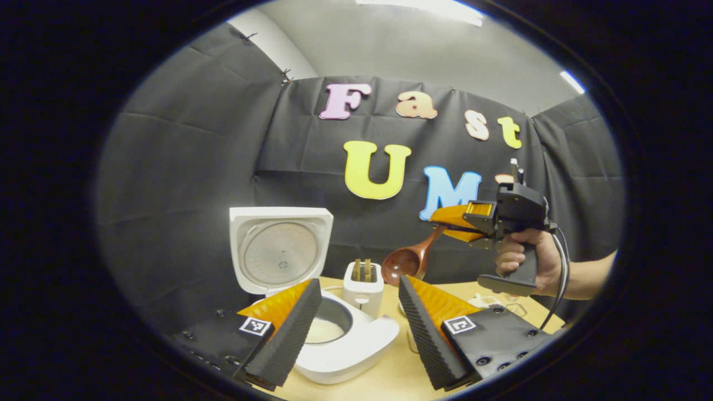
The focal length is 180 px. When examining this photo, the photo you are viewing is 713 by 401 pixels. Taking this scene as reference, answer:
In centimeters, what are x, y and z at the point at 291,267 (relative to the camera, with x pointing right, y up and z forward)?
(-18.1, -19.8, 43.2)

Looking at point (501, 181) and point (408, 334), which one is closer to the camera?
point (408, 334)

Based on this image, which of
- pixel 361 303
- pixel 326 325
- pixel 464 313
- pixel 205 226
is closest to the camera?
pixel 464 313

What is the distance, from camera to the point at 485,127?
819 mm

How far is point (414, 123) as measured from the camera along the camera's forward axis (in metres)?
0.89

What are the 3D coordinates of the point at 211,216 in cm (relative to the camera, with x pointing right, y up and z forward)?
(-70.1, -7.2, 64.3)

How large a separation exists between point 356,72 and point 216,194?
2.63 m

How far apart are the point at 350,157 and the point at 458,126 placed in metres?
0.70

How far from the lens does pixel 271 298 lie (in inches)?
3.86

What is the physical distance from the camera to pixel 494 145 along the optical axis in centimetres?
80.6

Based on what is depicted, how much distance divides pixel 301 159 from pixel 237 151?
0.37 m

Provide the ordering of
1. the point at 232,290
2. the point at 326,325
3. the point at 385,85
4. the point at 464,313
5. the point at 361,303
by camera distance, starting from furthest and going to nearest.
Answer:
the point at 385,85
the point at 232,290
the point at 361,303
the point at 326,325
the point at 464,313

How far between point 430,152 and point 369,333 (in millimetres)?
942

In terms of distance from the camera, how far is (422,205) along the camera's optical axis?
876 millimetres

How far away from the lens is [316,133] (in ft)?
3.04

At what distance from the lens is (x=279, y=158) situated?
3.038 feet

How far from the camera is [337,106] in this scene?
0.93m

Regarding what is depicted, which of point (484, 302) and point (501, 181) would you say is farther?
point (501, 181)

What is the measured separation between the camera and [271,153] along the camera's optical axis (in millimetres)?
927

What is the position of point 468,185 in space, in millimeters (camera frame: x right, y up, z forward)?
(607, 111, 830)

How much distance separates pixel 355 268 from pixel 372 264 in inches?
4.21

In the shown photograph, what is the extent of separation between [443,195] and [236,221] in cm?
89.4
